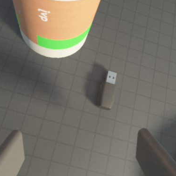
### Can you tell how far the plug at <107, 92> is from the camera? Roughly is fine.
15 cm

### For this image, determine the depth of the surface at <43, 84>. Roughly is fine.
15 cm

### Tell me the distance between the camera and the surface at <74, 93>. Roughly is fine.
15 cm

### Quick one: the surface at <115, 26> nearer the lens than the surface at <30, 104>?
No

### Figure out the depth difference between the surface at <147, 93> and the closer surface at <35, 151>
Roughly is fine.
4 cm

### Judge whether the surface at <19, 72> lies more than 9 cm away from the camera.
Yes

